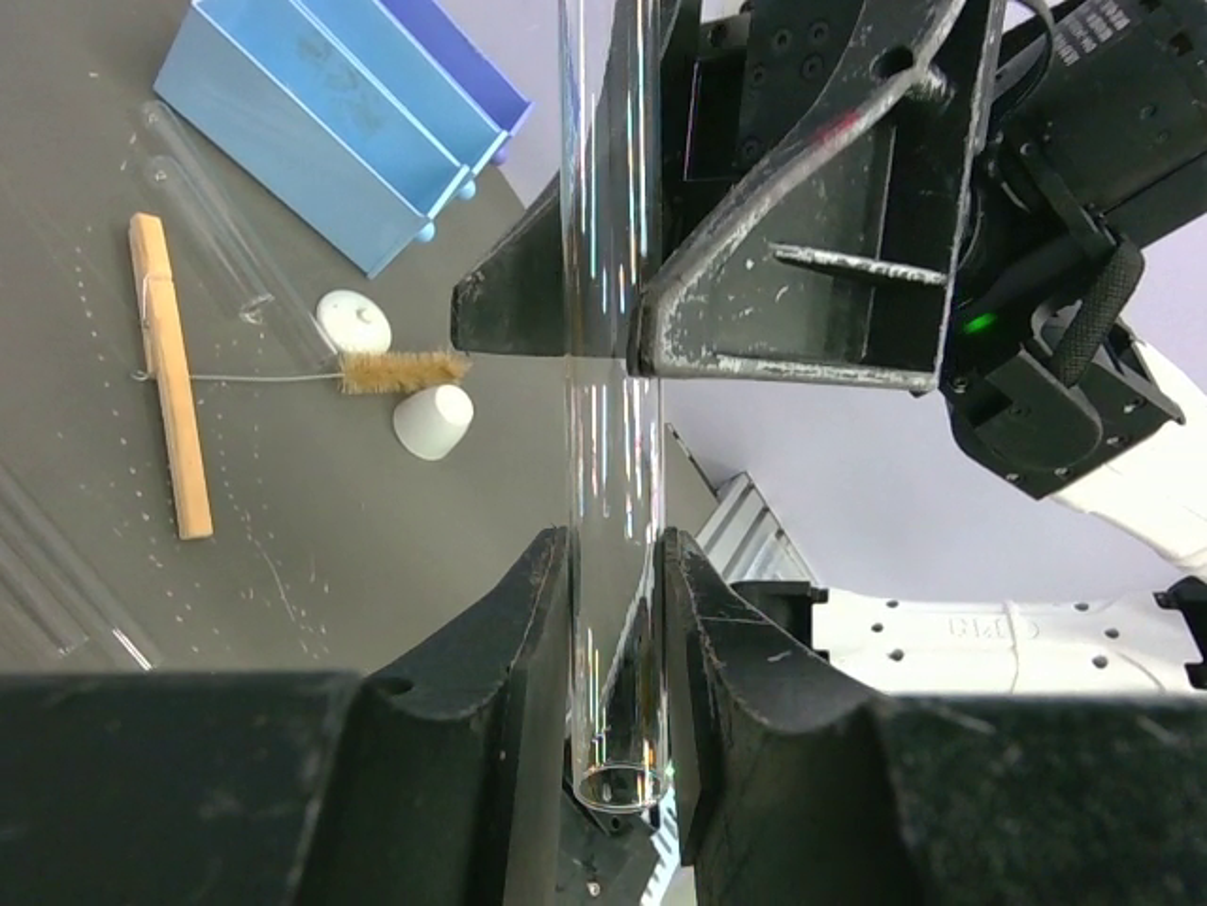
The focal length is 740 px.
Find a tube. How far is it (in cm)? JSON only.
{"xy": [610, 76], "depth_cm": 12.1}
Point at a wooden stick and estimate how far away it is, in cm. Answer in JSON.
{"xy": [148, 244], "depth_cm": 38.1}
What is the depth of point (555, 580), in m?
0.114
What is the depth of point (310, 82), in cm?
48.8
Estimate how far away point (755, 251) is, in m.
0.129
